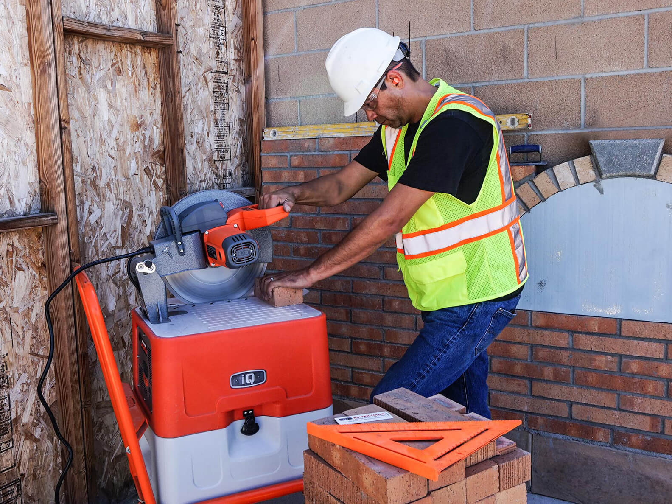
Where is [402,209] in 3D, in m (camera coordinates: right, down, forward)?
(0.25, -0.16, 2.45)

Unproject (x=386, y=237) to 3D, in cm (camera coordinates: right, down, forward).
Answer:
(20, -6, 257)

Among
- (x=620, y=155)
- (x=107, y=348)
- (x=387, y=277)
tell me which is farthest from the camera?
(x=387, y=277)

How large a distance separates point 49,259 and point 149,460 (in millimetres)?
1030

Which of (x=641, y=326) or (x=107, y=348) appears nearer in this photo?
(x=107, y=348)

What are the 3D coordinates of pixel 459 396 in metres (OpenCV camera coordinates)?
(0.55, 0.65, 2.93)

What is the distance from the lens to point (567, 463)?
3.35 meters

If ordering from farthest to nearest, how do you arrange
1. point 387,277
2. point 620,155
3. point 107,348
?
point 387,277 > point 620,155 > point 107,348

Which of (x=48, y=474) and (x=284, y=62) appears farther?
(x=284, y=62)

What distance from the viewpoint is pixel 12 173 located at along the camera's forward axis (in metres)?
2.85

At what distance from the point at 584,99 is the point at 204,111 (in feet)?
6.86

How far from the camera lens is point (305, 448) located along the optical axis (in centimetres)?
259

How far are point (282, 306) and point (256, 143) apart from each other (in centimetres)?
165

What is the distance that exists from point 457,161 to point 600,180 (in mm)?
1088

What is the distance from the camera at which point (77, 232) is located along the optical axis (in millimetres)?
3076

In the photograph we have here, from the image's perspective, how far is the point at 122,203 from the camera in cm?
340

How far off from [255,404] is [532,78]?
6.77ft

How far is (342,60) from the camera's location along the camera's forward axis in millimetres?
2605

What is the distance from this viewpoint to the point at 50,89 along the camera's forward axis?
115 inches

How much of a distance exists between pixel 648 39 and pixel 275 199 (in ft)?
6.03

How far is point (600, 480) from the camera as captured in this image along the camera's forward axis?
129 inches

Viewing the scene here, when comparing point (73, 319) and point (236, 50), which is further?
point (236, 50)

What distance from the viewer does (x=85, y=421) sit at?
318 centimetres
